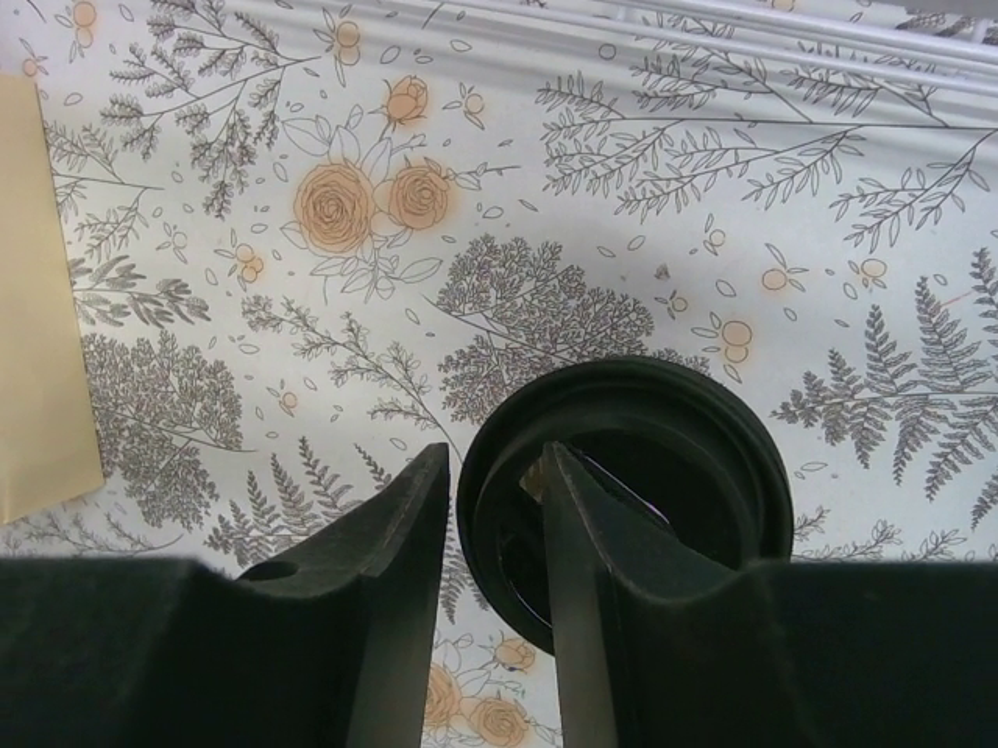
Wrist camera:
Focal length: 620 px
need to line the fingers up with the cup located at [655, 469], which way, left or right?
Right.
